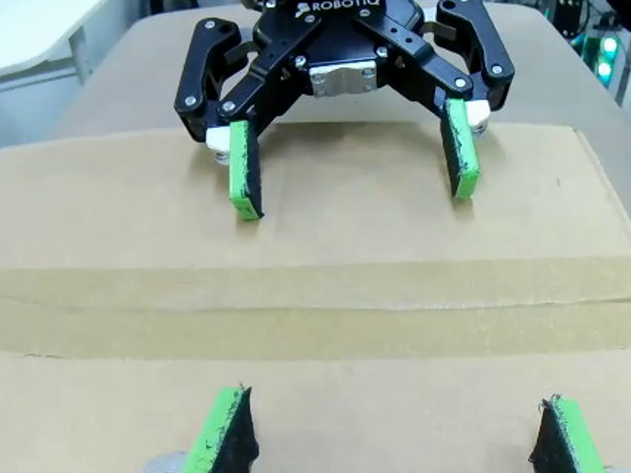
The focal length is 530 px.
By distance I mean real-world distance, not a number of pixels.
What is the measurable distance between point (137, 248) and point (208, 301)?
0.156ft

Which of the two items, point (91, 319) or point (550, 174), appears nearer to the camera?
point (91, 319)

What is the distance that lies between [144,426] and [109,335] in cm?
4.3

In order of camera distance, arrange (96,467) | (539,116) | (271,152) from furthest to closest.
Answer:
(539,116) → (271,152) → (96,467)

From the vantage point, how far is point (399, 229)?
0.701 ft

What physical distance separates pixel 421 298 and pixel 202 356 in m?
0.08

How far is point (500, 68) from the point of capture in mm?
217

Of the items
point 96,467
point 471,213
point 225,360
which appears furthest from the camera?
point 471,213

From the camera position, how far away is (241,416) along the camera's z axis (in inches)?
5.09

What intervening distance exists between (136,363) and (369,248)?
0.321 feet

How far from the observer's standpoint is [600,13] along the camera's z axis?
170.9cm

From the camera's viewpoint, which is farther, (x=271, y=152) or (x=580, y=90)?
(x=580, y=90)

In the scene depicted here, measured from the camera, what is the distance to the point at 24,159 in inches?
11.31

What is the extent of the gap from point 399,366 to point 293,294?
0.159 feet

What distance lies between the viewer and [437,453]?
14.2cm

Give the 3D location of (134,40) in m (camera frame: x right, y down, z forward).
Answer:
(-0.252, -0.271, 0.675)

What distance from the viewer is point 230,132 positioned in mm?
222

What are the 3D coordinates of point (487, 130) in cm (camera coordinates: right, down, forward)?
(8.9, -5.7, 26.7)

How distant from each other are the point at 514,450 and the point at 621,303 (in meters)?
0.08

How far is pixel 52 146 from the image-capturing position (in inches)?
11.51

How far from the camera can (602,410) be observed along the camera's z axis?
5.72 inches

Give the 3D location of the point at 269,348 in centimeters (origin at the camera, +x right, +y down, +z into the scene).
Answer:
(-1.6, 3.7, 17.6)

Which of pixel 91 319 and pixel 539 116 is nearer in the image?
pixel 91 319
